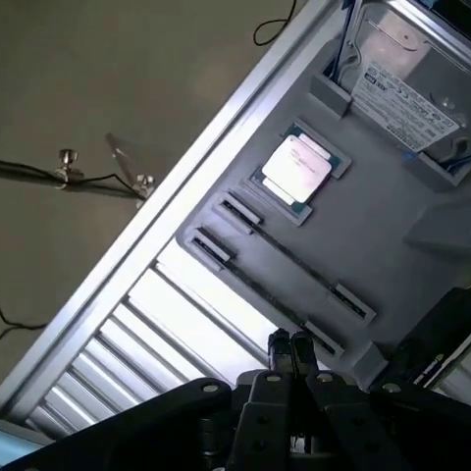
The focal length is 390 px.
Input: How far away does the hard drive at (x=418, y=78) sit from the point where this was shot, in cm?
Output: around 19.3cm
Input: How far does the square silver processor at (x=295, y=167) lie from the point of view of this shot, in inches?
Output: around 11.5in
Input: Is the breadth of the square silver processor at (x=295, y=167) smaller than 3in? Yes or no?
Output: yes
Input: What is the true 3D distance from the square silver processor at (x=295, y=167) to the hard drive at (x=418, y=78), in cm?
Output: around 11.6cm
